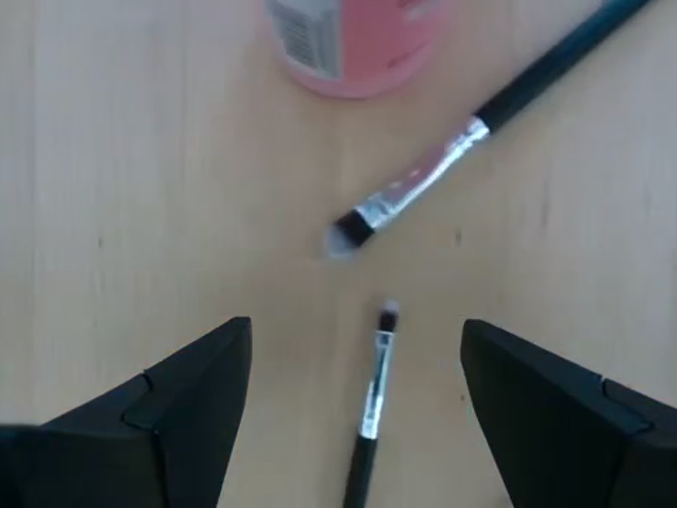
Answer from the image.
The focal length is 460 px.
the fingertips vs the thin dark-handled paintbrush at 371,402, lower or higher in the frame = higher
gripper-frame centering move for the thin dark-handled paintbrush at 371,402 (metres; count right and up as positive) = [0.01, -0.03]
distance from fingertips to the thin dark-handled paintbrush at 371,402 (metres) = 0.03
